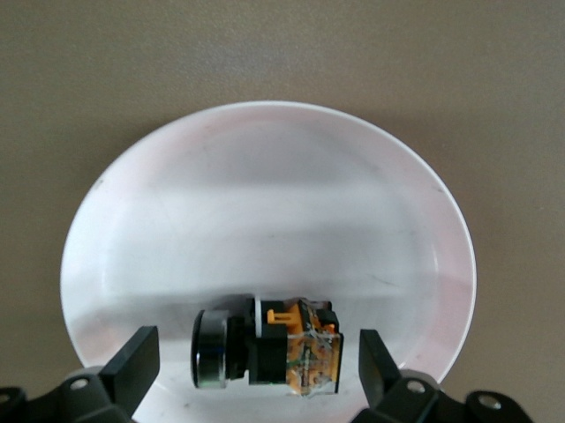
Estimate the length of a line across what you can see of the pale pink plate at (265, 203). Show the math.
True span ≈ 17.8 cm
Opposite edges: (62, 262), (475, 262)
Apparent span = 475 - 62 = 413 px
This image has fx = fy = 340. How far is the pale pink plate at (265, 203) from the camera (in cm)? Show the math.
Depth = focal length · true span / apparent span = 340 · 17.8 / 413 = 14.7 cm
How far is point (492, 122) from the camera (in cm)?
15.2
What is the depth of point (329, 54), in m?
0.14
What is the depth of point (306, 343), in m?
0.15
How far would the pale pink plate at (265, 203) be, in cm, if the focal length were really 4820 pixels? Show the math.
Depth = focal length · true span / apparent span = 4820 · 17.8 / 413 = 207.7 cm
